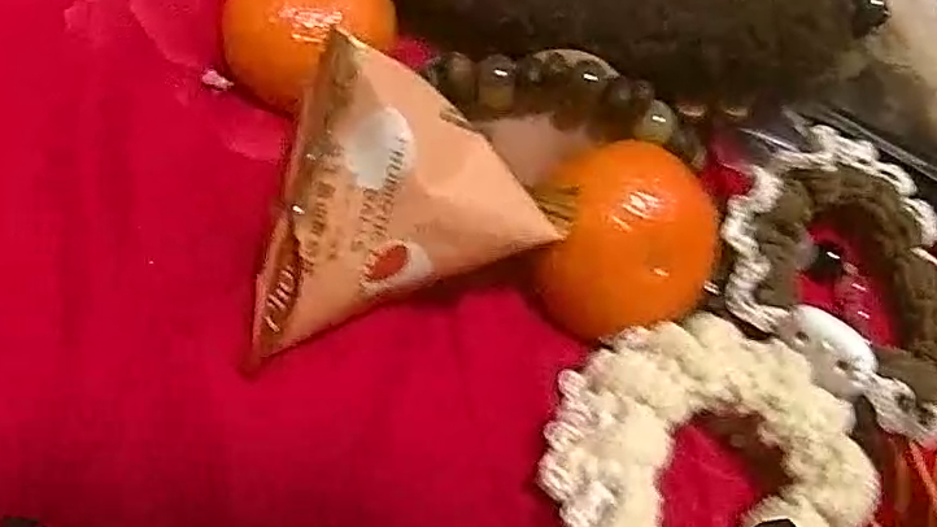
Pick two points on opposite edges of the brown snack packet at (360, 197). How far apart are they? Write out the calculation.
True size ≈ 3.8 cm
Edges: (312, 83), (402, 295)
Size in pixels = sqrt((402 - 312)^2 + (295 - 83)^2) = 230 px
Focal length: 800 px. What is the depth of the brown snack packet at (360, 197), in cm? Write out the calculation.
Depth = focal length * true size / size in pixels = 800 * 3.8 / 230 = 13.2 cm
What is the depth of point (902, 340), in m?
0.163
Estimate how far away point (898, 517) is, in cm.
14.3
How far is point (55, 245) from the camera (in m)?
0.140
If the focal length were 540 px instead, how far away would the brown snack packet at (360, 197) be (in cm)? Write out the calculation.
Depth = focal length * true size / size in pixels = 540 * 3.8 / 230 = 8.9 cm
